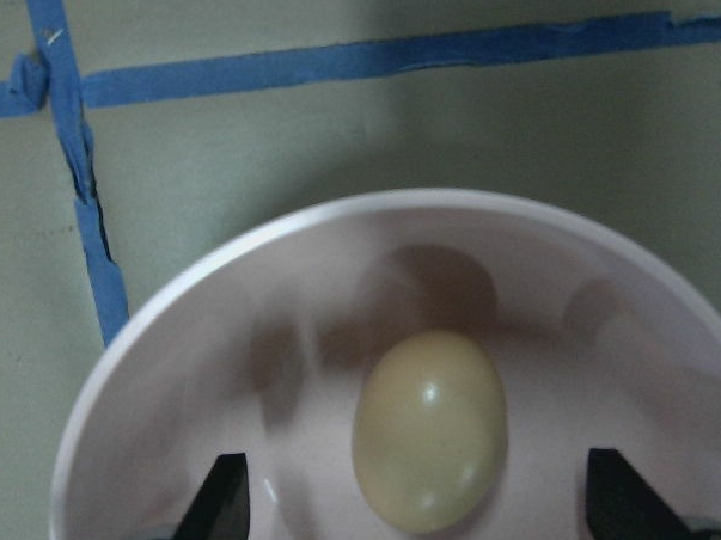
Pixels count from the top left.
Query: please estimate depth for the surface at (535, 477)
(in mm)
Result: 167mm.
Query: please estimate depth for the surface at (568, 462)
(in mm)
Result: 162mm.
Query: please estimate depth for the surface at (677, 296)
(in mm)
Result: 155mm.
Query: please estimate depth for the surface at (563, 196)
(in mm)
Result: 160mm.
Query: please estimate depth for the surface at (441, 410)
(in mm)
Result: 139mm.
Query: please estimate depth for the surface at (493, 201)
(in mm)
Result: 144mm.
